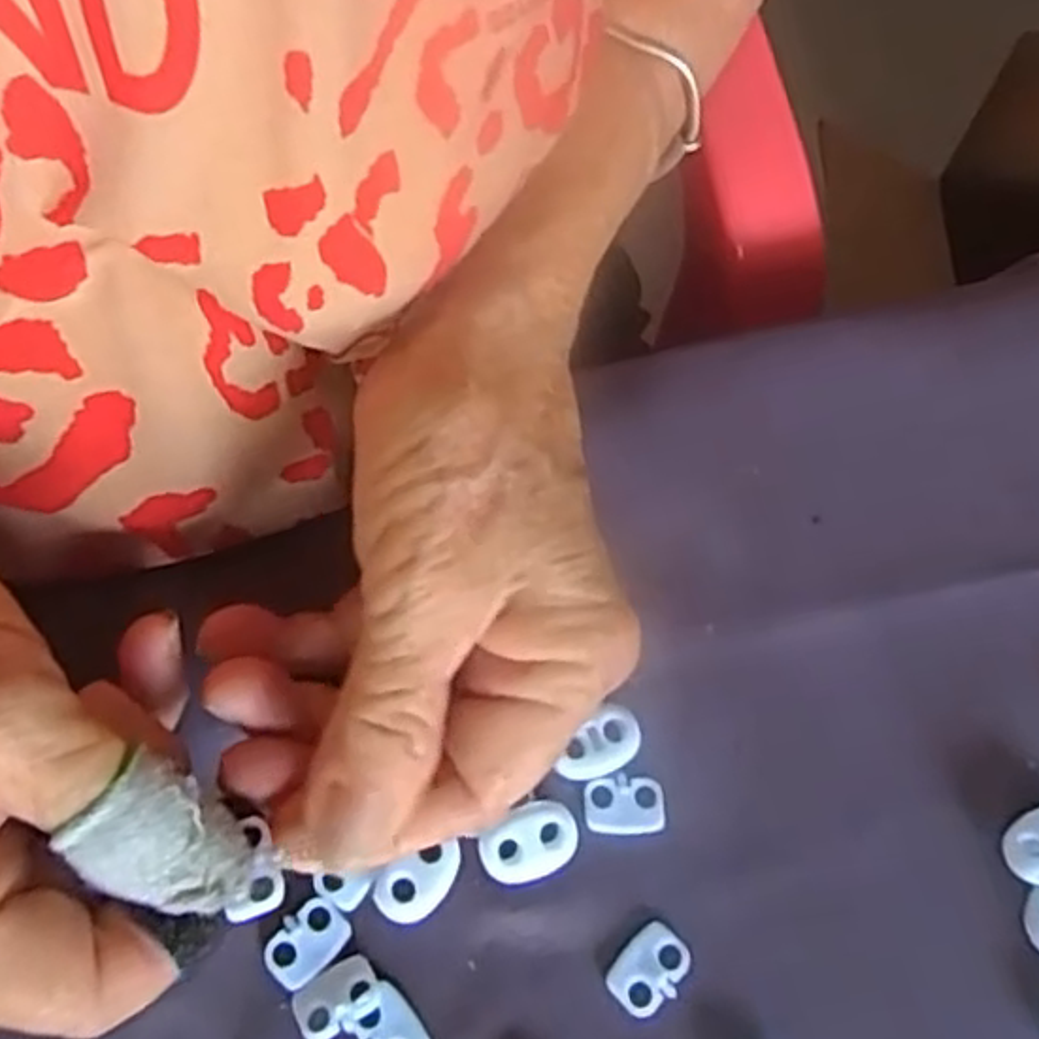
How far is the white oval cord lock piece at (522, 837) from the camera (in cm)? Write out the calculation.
Endpoints: (489, 877), (571, 813)
True span: about 2.4 cm
Span in pixels = sqrt((571 - 489)^2 + (877 - 813)^2) = 104 px
Focal length: about 1080 px
Depth = focal length * true span / span in pixels = 1080 * 2.4 / 104 = 24.9 cm
